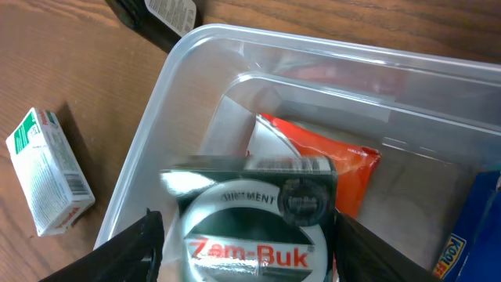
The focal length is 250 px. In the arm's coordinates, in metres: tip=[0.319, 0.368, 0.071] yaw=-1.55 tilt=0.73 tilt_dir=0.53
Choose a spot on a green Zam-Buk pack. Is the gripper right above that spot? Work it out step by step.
Green Zam-Buk pack: pixel (254, 211)
Going straight down, the gripper lands at: (247, 233)
Offset right in the picture: about 0.007 m
Offset up in the picture: about 0.009 m
Picture right, in the arm's axes = (cos(yaw), sin(yaw)) = (cos(-1.55), sin(-1.55)) = (0.021, -1.000)
Picture up, in the arm's axes = (-sin(yaw), cos(yaw)) = (1.000, 0.021)
Move = offset right * picture right + offset up * picture up = 0.007 * (0.021, -1.000) + 0.009 * (1.000, 0.021) = (0.009, -0.007) m
Target = tip + move = (0.319, 0.368) + (0.009, -0.007) = (0.328, 0.361) m
Length of the move = sqrt(0.009^2 + (-0.007)^2) = 0.011 m
Lined up (within 0.02 m)? 0.011 < 0.02, so yes
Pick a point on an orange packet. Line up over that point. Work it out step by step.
Orange packet: pixel (355, 174)
Going straight down, the gripper lands at: (247, 233)
Offset right in the picture: about 0.037 m
Offset up in the picture: about 0.023 m
Picture right, in the arm's axes = (cos(yaw), sin(yaw)) = (cos(-1.55), sin(-1.55)) = (0.021, -1.000)
Picture up, in the arm's axes = (-sin(yaw), cos(yaw)) = (1.000, 0.021)
Move = offset right * picture right + offset up * picture up = 0.037 * (0.021, -1.000) + 0.023 * (1.000, 0.021) = (0.024, -0.037) m
Target = tip + move = (0.319, 0.368) + (0.024, -0.037) = (0.343, 0.331) m
Length of the move = sqrt(0.024^2 + (-0.037)^2) = 0.044 m
Lined up already (within 0.02 m)? 0.044 >= 0.02, so no
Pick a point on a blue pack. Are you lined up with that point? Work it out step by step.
Blue pack: pixel (478, 223)
Going straight down, the gripper lands at: (247, 233)
Offset right in the picture: about 0.086 m
Offset up in the picture: about 0.002 m
Picture right, in the arm's axes = (cos(yaw), sin(yaw)) = (cos(-1.55), sin(-1.55)) = (0.021, -1.000)
Picture up, in the arm's axes = (-sin(yaw), cos(yaw)) = (1.000, 0.021)
Move = offset right * picture right + offset up * picture up = 0.086 * (0.021, -1.000) + 0.002 * (1.000, 0.021) = (0.004, -0.086) m
Target = tip + move = (0.319, 0.368) + (0.004, -0.086) = (0.323, 0.282) m
Length of the move = sqrt(0.004^2 + (-0.086)^2) = 0.086 m
Lined up (within 0.02 m)? 0.086 >= 0.02, so no
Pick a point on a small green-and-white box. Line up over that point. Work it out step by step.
Small green-and-white box: pixel (48, 174)
Going straight down, the gripper lands at: (247, 233)
Offset right in the picture: about -0.216 m
Offset up in the picture: about 0.029 m
Picture right, in the arm's axes = (cos(yaw), sin(yaw)) = (cos(-1.55), sin(-1.55)) = (0.021, -1.000)
Picture up, in the arm's axes = (-sin(yaw), cos(yaw)) = (1.000, 0.021)
Move = offset right * picture right + offset up * picture up = -0.216 * (0.021, -1.000) + 0.029 * (1.000, 0.021) = (0.024, 0.217) m
Target = tip + move = (0.319, 0.368) + (0.024, 0.217) = (0.343, 0.585) m
Length of the move = sqrt(0.024^2 + 0.217^2) = 0.218 m
Lined up already (within 0.02 m)? 0.218 >= 0.02, so no
